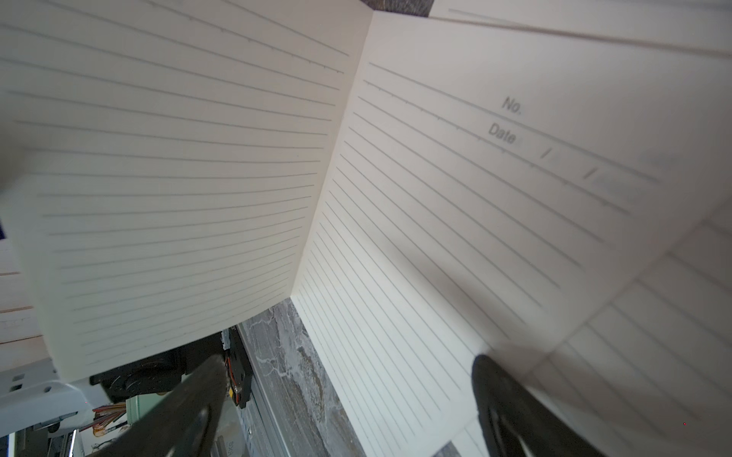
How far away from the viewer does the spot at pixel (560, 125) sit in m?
0.076
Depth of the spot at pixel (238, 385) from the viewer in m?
0.345
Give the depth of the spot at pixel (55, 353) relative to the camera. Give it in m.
0.119
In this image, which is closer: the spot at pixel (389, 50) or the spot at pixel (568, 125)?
spot at pixel (568, 125)
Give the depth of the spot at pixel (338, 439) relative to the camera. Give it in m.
0.179
